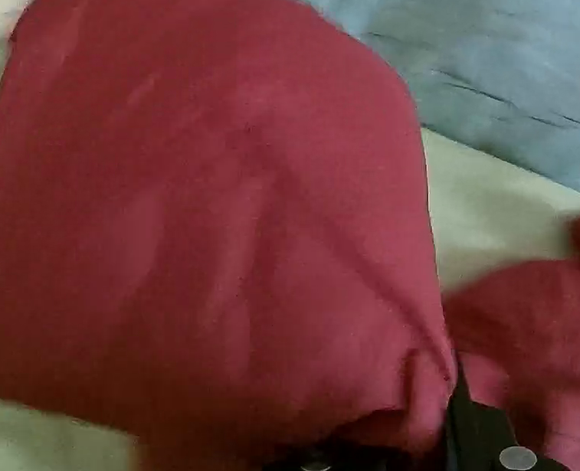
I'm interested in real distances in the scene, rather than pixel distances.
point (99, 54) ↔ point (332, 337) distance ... 3.3 inches
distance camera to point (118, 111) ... 3.8 inches
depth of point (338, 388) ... 3.2 inches
